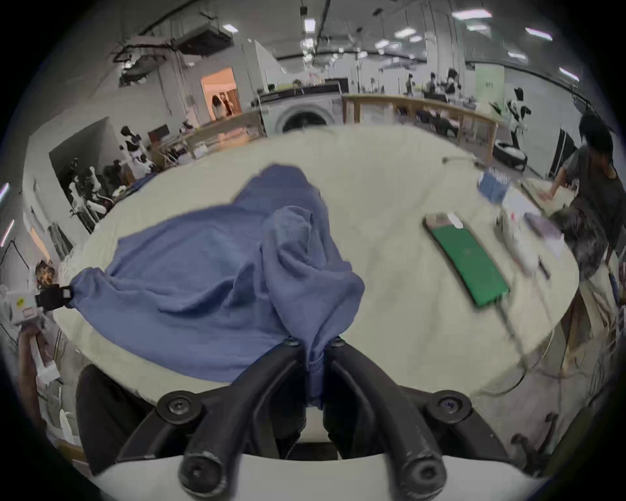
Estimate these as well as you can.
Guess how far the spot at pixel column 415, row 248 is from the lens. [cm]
22.7
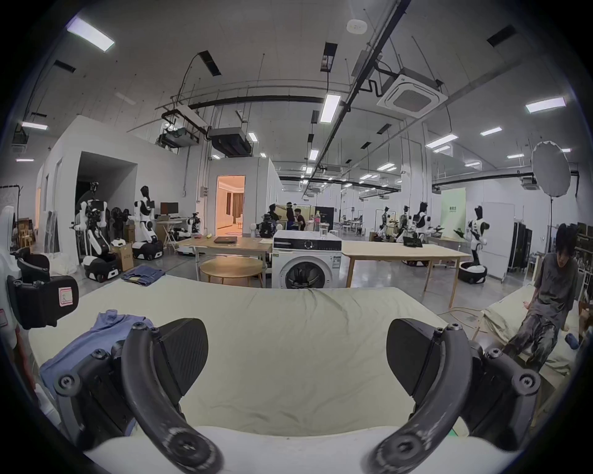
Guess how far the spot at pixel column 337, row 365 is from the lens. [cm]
46.3
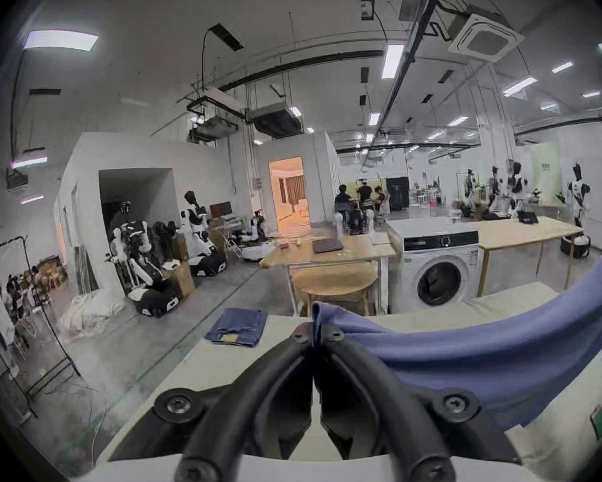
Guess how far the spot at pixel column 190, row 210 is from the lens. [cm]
310.4
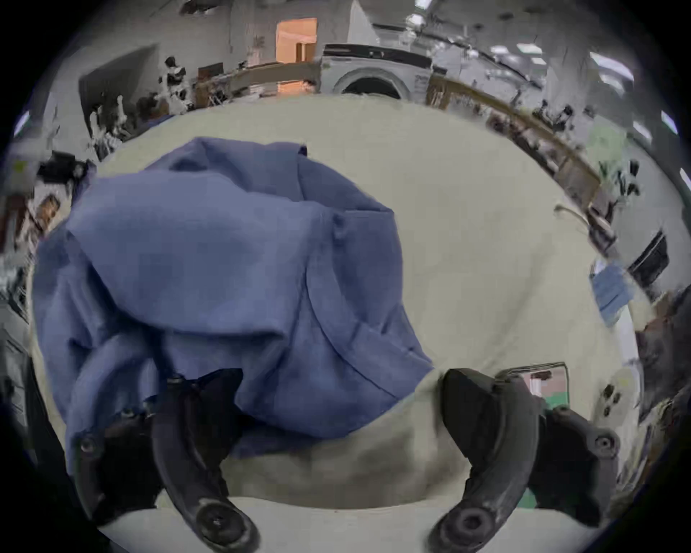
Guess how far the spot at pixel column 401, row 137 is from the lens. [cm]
23.1
